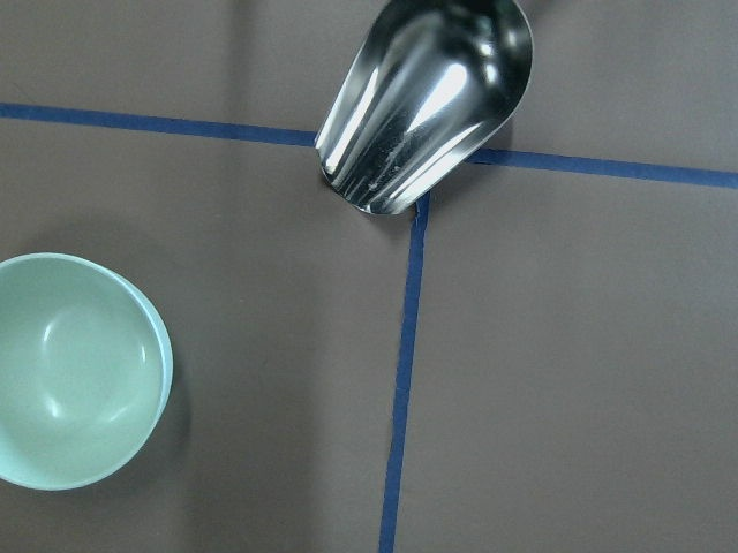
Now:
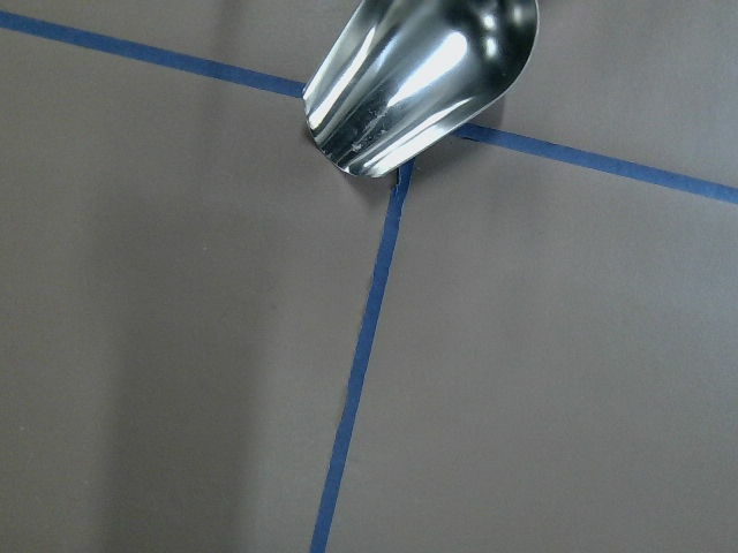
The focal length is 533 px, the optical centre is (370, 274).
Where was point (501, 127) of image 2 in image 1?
[512, 147]
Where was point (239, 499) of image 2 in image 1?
[300, 538]
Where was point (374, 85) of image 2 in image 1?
[382, 124]
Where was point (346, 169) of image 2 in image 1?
[366, 209]
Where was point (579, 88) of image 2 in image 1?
[586, 97]
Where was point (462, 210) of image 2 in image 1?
[484, 232]
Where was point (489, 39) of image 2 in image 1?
[488, 66]
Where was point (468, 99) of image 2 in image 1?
[476, 126]
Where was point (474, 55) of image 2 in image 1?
[475, 83]
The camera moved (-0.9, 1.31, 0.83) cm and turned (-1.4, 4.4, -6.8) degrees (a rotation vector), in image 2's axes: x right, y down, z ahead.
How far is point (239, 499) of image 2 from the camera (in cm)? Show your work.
In image 1: (300, 538)
Lens distortion: small
With the camera's turn undone = (300, 538) rotated by (1.4, -4.4, 6.8) degrees = (229, 513)
Shift in y = 513 - 499 = 14 px
Pixels from centre = 513 - 274 = 239 px
Depth = (focal length * move down - pixels from centre * move ahead) / shift = (533 * 1.31 - 239 * 0.83) / 14 = (698.23 - 198.37) / 14 = 499.86 / 14 = 35.7 cm
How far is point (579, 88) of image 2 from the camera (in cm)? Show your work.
In image 1: (586, 97)
Lens distortion: small
With the camera's turn undone = (586, 97) rotated by (1.4, -4.4, 6.8) degrees = (561, 112)
Shift in y = 112 - 88 = 24 px
Pixels from centre = 112 - 274 = -162 px
Depth = (focal length * move down - pixels from centre * move ahead) / shift = (533 * 1.31 - (-162) * 0.83) / 24 = (698.23 - (-134.46)) / 24 = 832.69 / 24 = 34.7 cm
